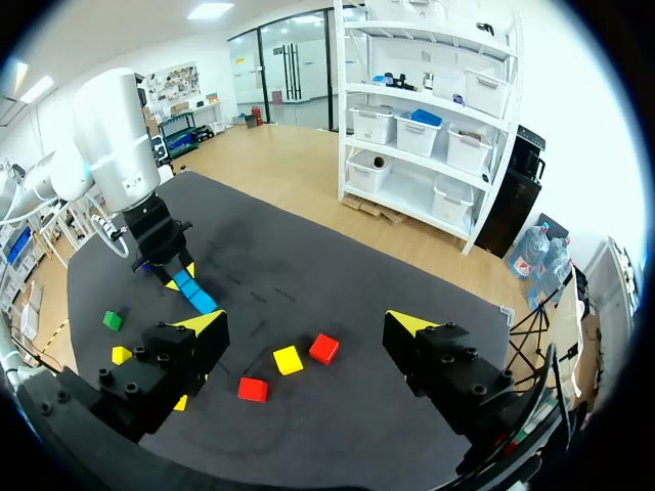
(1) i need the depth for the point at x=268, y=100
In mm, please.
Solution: 3323 mm
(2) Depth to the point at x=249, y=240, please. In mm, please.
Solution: 462 mm
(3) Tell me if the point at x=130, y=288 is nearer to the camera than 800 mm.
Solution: yes
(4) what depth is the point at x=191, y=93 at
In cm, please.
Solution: 261.4 cm
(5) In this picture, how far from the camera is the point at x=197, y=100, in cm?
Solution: 277.1 cm
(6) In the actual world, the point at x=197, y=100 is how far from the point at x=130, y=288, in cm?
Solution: 381.1 cm
